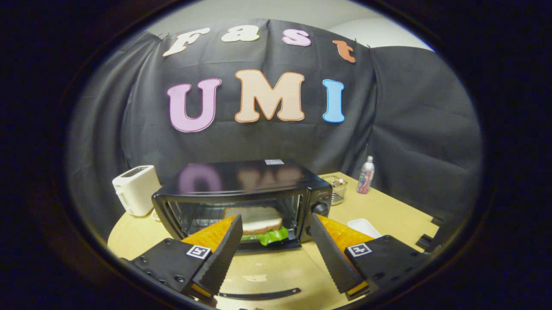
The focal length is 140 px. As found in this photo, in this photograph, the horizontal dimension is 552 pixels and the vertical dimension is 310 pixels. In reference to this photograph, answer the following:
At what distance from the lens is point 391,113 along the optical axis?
68.9 cm

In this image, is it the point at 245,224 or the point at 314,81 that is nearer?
the point at 245,224

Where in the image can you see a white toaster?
[135,189]

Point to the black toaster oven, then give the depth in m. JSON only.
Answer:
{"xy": [241, 183], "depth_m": 0.236}

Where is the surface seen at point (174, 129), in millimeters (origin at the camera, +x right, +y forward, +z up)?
(-505, 531, 174)

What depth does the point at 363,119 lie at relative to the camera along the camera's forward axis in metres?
0.824

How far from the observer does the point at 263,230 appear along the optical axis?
0.224 meters

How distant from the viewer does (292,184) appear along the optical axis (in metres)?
0.237

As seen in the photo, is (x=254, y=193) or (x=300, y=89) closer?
(x=254, y=193)

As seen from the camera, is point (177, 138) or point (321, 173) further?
point (321, 173)

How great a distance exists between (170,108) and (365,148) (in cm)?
126.0

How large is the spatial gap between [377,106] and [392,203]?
0.791 m

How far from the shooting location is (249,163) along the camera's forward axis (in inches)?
14.21

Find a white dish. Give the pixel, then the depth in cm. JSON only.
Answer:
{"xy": [364, 227], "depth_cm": 28.9}

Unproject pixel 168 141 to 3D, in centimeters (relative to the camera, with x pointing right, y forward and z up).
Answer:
(-54.7, 53.7, 11.0)

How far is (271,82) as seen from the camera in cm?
60.0

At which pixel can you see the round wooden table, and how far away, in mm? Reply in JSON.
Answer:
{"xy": [388, 211], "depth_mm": 386}

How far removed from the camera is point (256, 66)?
0.553 m

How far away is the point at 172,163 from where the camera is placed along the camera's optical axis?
0.572 metres

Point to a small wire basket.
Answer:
(337,188)

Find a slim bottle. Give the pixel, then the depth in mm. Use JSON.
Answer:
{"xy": [365, 174], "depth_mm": 522}

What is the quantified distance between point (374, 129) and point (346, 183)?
0.719 m

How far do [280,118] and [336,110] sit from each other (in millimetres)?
366
